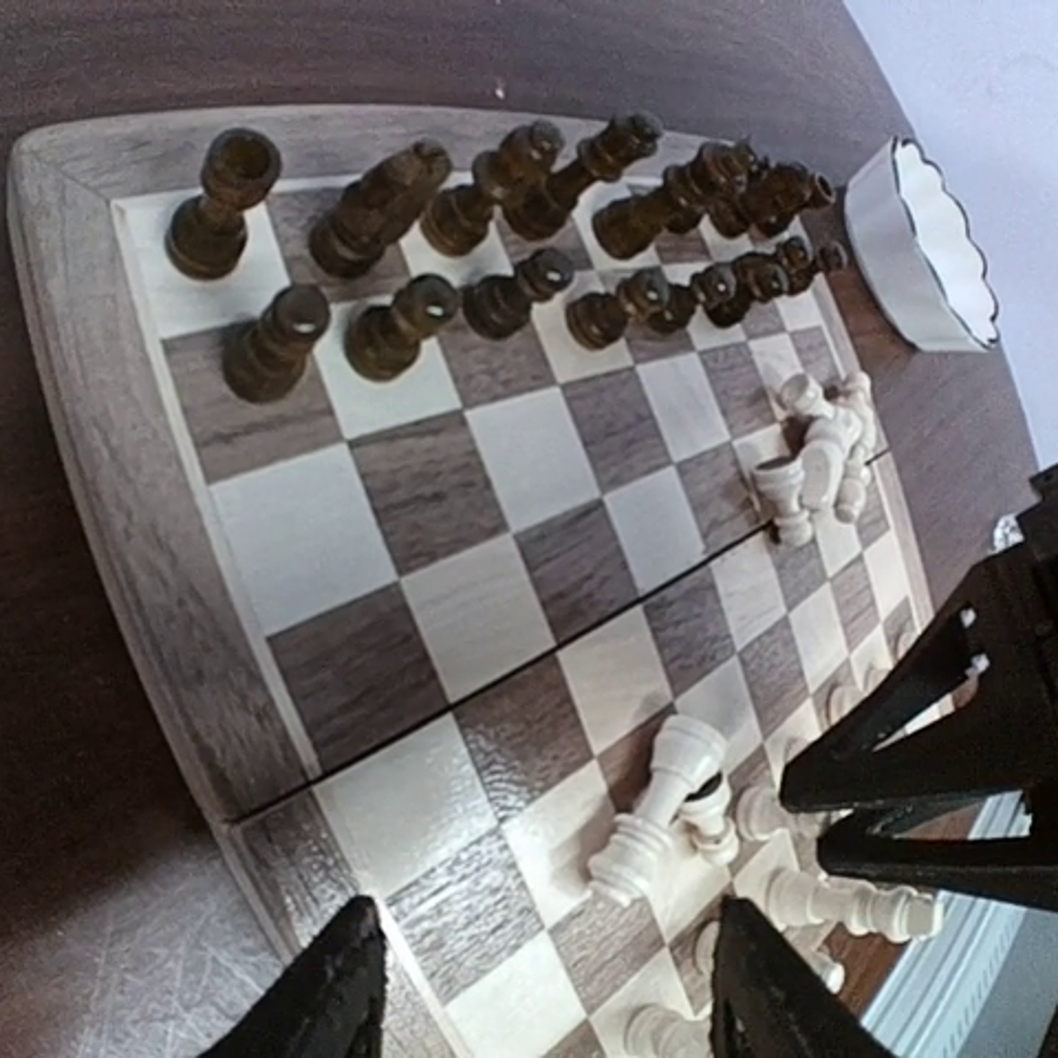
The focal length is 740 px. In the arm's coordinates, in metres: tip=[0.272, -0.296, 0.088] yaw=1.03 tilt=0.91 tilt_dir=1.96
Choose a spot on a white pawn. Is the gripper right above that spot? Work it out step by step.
White pawn: at (688, 750)
Spot straight below the gripper: (386, 873)
Error right in the image ≈ 0.073 m
Error up in the image ≈ 0.025 m
Image right, in the arm's axes = (cos(yaw), sin(yaw)) = (cos(1.03), sin(1.03)) = (0.515, 0.857)
Image up, in the arm's axes = (-sin(yaw), cos(yaw)) = (-0.857, 0.515)
Move = error right × image right + error up × image up = 0.073 × (0.515, 0.857) + 0.025 × (-0.857, 0.515) = (0.016, 0.075) m
Target = tip + move = (0.272, -0.296) + (0.016, 0.075) = (0.288, -0.221) m
Distance to move = √(0.016² + 0.075²) = 0.077 m
Lined up (within 0.02 m)? 0.077 ≥ 0.02, so no
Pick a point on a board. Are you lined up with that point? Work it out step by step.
Board: at (419, 605)
Spot straight below the gripper: (386, 873)
Error right in the image ≈ 0.005 m
Error up in the image ≈ 0.054 m
Image right, in the arm's axes = (cos(yaw), sin(yaw)) = (cos(1.03), sin(1.03)) = (0.515, 0.857)
Image up, in the arm's axes = (-sin(yaw), cos(yaw)) = (-0.857, 0.515)
Move = error right × image right + error up × image up = 0.005 × (0.515, 0.857) + 0.054 × (-0.857, 0.515) = (-0.044, 0.032) m
Target = tip + move = (0.272, -0.296) + (-0.044, 0.032) = (0.228, -0.264) m
Distance to move = √((-0.044)² + 0.032²) = 0.054 m
Lined up (within 0.02 m)? 0.054 ≥ 0.02, so no
